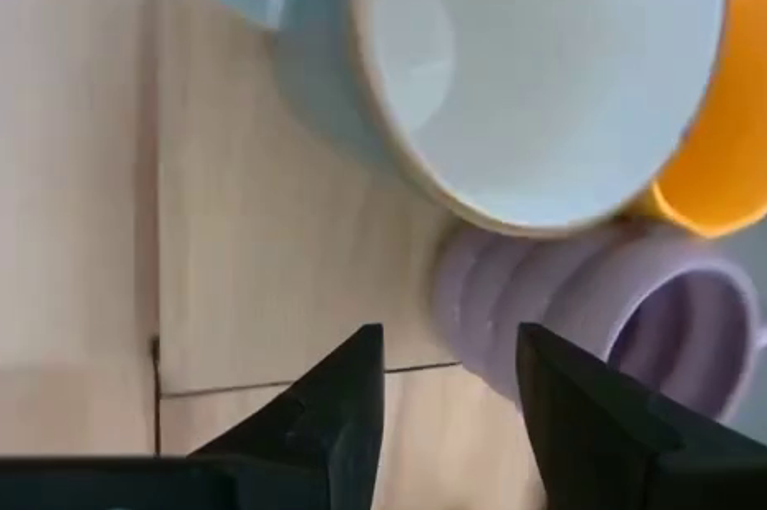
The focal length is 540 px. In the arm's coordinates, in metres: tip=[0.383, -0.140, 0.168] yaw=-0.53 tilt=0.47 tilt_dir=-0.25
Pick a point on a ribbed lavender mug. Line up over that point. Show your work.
Ribbed lavender mug: at (608, 323)
Going straight down, the gripper lands at: (296, 231)
Error right in the image: about 0.070 m
Error up in the image: about -0.017 m
Image right, in the arm's axes = (cos(yaw), sin(yaw)) = (cos(-0.53), sin(-0.53)) = (0.863, -0.506)
Image up, in the arm's axes = (-sin(yaw), cos(yaw)) = (0.506, 0.863)
Move = error right * image right + error up * image up = 0.070 * (0.863, -0.506) + (-0.017) * (0.506, 0.863) = (0.052, -0.050) m
Goal = tip + move = (0.383, -0.140) + (0.052, -0.050) = (0.435, -0.190) m
Distance to move = sqrt(0.052^2 + (-0.050)^2) = 0.072 m
Lined up before the move (within 0.02 m)? 0.072 >= 0.02, so no
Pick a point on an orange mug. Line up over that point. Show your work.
Orange mug: at (764, 102)
Going straight down, the gripper lands at: (296, 231)
Error right in the image: about 0.152 m
Error up in the image: about 0.052 m
Image right, in the arm's axes = (cos(yaw), sin(yaw)) = (cos(-0.53), sin(-0.53)) = (0.863, -0.506)
Image up, in the arm's axes = (-sin(yaw), cos(yaw)) = (0.506, 0.863)
Move = error right * image right + error up * image up = 0.152 * (0.863, -0.506) + 0.052 * (0.506, 0.863) = (0.157, -0.032) m
Goal = tip + move = (0.383, -0.140) + (0.157, -0.032) = (0.540, -0.172) m
Distance to move = sqrt(0.157^2 + (-0.032)^2) = 0.160 m
Lined up before the move (within 0.02 m)? 0.160 >= 0.02, so no
